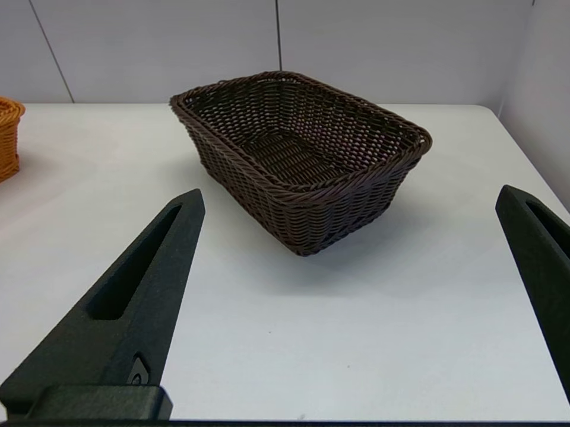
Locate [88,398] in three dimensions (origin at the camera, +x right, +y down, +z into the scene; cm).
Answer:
(-3.1, 2.9, 6.2)

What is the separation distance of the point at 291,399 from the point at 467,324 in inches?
6.03

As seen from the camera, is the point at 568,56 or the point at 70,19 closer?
the point at 568,56

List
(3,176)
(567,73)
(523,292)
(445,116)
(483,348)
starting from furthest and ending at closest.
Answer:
(445,116) > (3,176) > (567,73) > (523,292) > (483,348)

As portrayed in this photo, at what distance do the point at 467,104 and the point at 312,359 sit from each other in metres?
0.558

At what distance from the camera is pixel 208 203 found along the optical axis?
46.2cm

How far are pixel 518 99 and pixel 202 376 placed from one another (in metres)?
0.611

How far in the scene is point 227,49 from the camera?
638 mm

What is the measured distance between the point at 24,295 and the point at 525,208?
0.409m

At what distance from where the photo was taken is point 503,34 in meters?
0.572

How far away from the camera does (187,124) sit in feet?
1.414

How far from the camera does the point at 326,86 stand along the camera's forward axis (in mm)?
493

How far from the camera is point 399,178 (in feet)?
1.223

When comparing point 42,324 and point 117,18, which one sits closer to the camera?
point 42,324

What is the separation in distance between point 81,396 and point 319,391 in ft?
0.768

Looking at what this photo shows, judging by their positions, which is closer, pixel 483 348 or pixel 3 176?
pixel 483 348

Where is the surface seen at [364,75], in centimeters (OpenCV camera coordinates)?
(13.6, -23.3, 64.0)

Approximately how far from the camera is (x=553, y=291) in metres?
0.087

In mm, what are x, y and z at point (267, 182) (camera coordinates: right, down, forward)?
(-14, -26, 326)

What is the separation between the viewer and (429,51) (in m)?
0.602

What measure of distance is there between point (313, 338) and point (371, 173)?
14.9cm

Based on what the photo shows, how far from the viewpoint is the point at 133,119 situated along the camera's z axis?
0.676m

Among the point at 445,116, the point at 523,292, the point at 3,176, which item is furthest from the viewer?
the point at 445,116
